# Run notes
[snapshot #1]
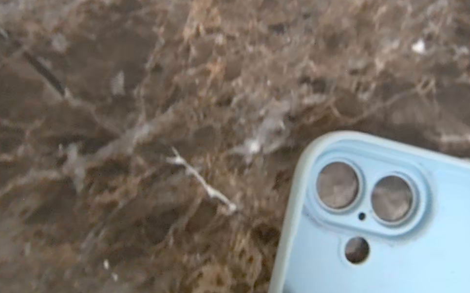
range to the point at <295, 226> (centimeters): 9.5
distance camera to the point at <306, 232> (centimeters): 9.8
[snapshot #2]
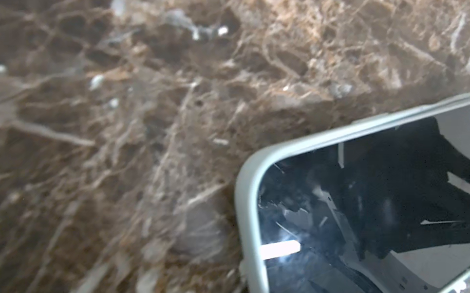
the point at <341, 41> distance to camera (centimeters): 12.5
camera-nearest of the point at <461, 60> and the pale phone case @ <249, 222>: pale phone case @ <249, 222>
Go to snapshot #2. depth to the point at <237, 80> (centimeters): 10.5
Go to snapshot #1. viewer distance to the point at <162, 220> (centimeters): 9.9
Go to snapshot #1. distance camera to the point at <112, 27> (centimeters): 10.1
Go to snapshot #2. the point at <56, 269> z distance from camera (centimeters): 8.2
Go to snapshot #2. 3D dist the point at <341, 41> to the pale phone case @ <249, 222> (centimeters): 7.5
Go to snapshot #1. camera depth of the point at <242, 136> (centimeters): 10.0
